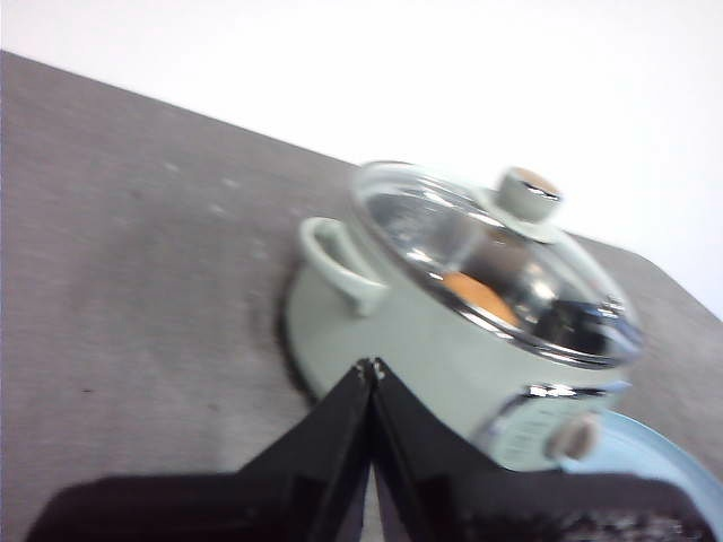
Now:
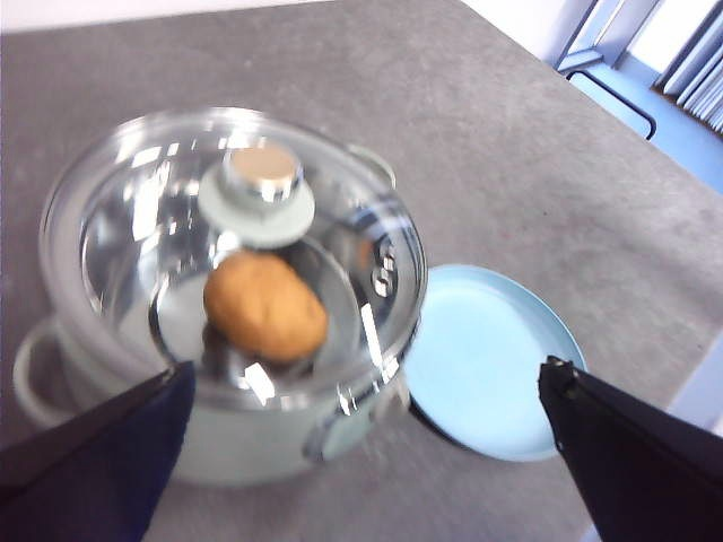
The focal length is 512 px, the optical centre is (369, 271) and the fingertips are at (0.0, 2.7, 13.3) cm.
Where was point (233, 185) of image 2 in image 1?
[512, 177]
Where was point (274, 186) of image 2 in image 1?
[543, 189]
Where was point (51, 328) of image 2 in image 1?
[332, 226]
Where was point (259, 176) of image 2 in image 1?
[533, 180]
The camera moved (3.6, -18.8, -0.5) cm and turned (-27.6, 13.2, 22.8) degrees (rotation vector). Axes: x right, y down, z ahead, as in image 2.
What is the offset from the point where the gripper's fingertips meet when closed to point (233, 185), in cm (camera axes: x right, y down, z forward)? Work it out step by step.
In image 1: (512, 177)
Lens distortion: small
With the camera's turn undone = (512, 177) rotated by (27.6, -13.2, -22.8) degrees = (297, -154)
Disparity in y = -154 − 185 = -339 px
Pixels from centre = -154 − 271 = -425 px
Depth = (focal length × move down − pixels from centre × move ahead) / disparity = (512 × (-18.8) − (-425) × (-0.5)) / (-339) = (-9625.6 − 212.5) / (-339) = -9838.1 / (-339) = 29.0 cm
Right of the camera = (x − centre x) × depth / focal length = (233 − 369) × 29.0 / 512 = -7.7 cm
Down from the camera = (y − centre y) × depth / focal length = (185 − 271) × 29.0 / 512 = -4.9 cm
From the fingertips = (right, down, depth) − fingertips = (-7.7, -4.9, 29.0) − (0.0, 2.7, 13.3) = (-7.7, -7.6, 15.7) cm
Between the fingers? no
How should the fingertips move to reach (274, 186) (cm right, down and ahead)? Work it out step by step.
In image 1: (543, 189)
Lens distortion: small
With the camera's turn undone = (543, 189) rotated by (27.6, -13.2, -22.8) degrees = (337, -149)
Disparity in y = -149 − 186 = -335 px
Pixels from centre = -149 − 271 = -420 px
Depth = (focal length × move down − pixels from centre × move ahead) / disparity = (512 × (-18.8) − (-420) × (-0.5)) / (-335) = (-9625.6 − 210) / (-335) = -9835.6 / (-335) = 29.4 cm
Right of the camera = (x − centre x) × depth / focal length = (274 − 369) × 29.4 / 512 = -5.5 cm
Down from the camera = (y − centre y) × depth / focal length = (186 − 271) × 29.4 / 512 = -4.9 cm
From the fingertips = (right, down, depth) − fingertips = (-5.5, -4.9, 29.4) − (0.0, 2.7, 13.3) = (-5.5, -7.6, 16.1) cm
Between the fingers? no
